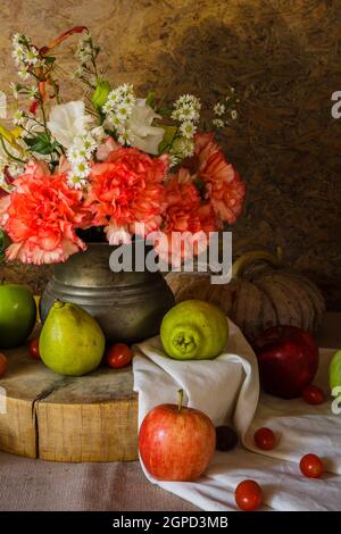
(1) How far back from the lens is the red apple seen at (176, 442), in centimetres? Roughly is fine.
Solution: Around 99 centimetres.
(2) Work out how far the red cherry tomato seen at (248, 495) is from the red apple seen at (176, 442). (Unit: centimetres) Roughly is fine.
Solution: Around 9 centimetres.
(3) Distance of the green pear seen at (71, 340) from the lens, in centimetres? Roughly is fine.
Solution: Around 107 centimetres.
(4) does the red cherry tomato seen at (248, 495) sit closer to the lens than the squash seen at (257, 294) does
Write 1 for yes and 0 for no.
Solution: 1
